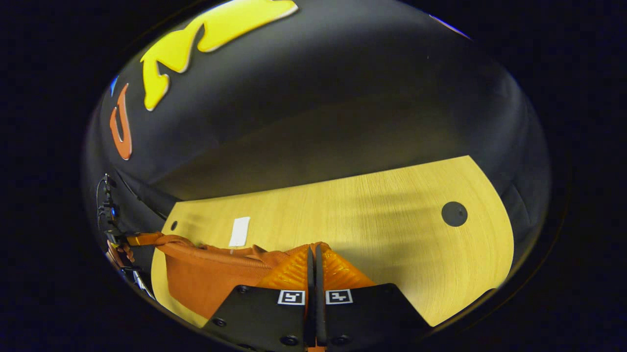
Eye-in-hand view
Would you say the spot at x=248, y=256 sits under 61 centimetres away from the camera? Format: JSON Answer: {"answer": true}
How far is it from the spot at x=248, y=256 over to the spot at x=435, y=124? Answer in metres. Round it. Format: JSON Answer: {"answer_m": 0.44}
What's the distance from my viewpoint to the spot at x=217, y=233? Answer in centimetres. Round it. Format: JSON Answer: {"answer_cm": 34}
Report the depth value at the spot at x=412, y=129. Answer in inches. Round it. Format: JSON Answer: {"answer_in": 8}
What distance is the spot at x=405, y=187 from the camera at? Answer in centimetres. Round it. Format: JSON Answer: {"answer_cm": 28}
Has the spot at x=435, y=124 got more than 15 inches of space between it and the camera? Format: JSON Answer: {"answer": false}
